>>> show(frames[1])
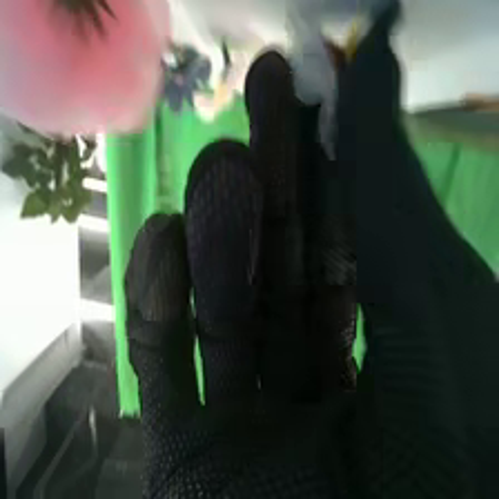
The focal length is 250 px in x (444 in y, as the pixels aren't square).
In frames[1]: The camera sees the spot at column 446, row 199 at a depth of 113.4 cm.
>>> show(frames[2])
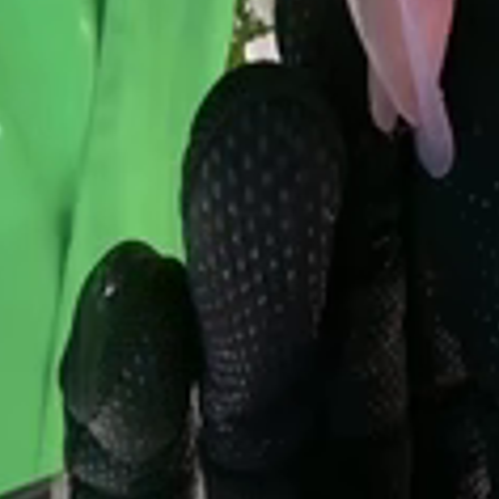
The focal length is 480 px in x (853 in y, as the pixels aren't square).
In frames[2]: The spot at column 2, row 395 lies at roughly 119.1 cm from the camera.
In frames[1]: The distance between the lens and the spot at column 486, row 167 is 112.8 cm.
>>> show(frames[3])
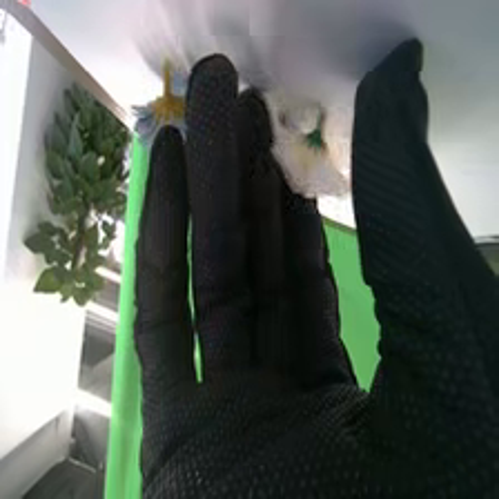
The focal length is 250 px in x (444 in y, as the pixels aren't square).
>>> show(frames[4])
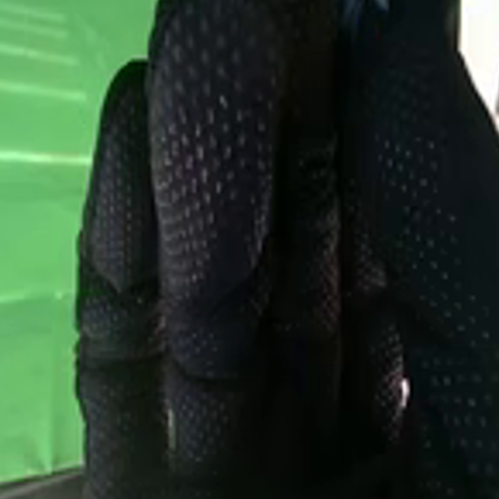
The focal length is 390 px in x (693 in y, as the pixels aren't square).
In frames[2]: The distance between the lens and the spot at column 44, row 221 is 114.1 cm.
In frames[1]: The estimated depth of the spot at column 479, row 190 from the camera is 113.6 cm.
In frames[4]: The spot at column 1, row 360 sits 106.8 cm from the camera.
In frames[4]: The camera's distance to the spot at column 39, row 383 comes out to 113.0 cm.
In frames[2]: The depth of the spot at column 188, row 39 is 122.6 cm.
